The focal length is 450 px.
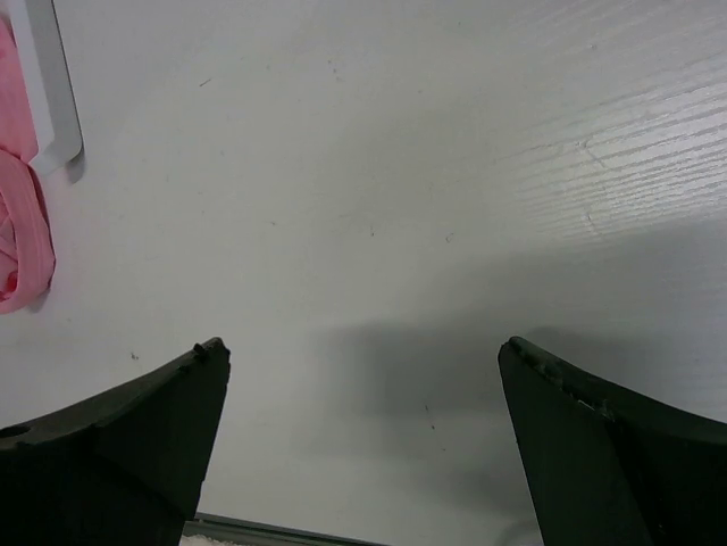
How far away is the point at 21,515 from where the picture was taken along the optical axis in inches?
2.40

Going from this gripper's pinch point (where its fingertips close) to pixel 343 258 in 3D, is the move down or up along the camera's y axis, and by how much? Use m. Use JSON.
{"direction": "up", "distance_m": 0.032}

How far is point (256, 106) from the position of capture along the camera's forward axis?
0.243 meters

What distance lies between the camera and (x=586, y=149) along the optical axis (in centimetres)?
16.1

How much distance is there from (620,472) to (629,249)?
0.103 m

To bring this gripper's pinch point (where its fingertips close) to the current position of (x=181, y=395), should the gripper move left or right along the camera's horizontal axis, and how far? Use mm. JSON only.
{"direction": "left", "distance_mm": 43}

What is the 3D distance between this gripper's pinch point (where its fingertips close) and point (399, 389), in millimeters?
76

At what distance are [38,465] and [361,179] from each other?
0.172m

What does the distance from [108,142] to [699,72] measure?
1.145 ft

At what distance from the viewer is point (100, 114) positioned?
1.072 ft

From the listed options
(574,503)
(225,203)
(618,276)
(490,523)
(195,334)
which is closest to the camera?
(574,503)

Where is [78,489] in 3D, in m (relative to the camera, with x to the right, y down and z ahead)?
(-0.046, 0.034, 0.072)

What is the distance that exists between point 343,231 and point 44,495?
17.0 centimetres

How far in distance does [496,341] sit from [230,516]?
22.8 centimetres

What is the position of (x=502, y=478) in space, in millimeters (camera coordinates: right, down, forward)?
(59, 87, 191)

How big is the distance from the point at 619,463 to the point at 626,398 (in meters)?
0.016

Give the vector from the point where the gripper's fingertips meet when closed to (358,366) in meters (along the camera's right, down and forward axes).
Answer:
(-0.001, 0.022, 0.079)

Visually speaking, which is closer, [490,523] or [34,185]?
[490,523]

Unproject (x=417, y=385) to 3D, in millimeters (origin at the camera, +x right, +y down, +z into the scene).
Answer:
(24, 51, 210)

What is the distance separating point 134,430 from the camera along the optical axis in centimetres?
8.8

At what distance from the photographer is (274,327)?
0.255m

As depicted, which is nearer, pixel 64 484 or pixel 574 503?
pixel 64 484

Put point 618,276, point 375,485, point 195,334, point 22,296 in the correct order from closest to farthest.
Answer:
point 618,276 < point 375,485 < point 195,334 < point 22,296

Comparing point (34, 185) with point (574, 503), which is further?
point (34, 185)

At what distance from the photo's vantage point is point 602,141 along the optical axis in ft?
0.517

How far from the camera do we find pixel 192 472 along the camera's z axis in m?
0.116

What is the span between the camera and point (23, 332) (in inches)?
17.64
